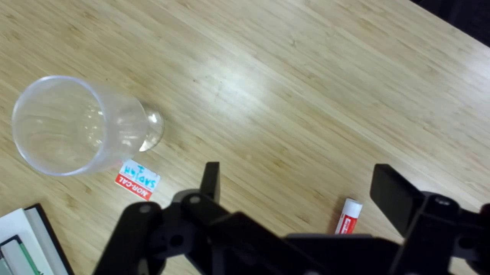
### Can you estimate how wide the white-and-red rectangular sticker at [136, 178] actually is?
~5.2cm

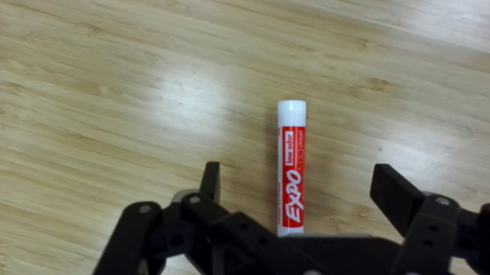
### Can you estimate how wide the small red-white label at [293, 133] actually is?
~1.4cm

